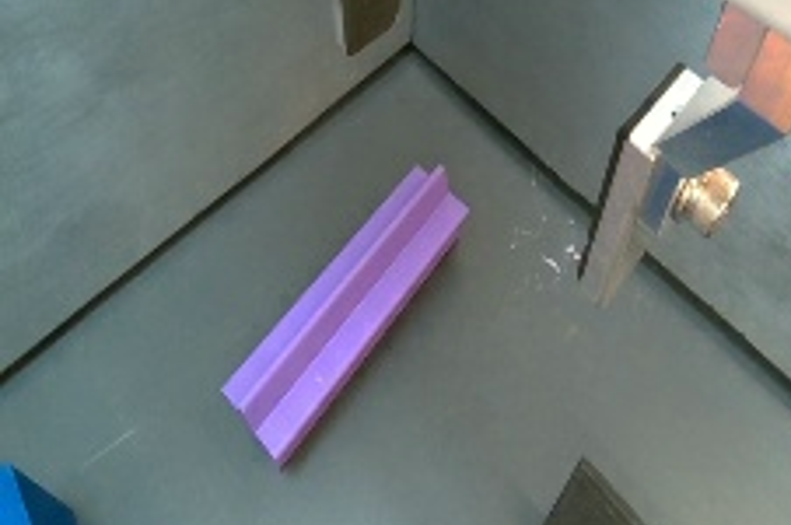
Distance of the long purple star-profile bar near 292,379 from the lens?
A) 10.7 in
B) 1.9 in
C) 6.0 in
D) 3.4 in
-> A
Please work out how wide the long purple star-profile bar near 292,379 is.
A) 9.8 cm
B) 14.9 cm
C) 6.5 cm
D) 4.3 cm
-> D
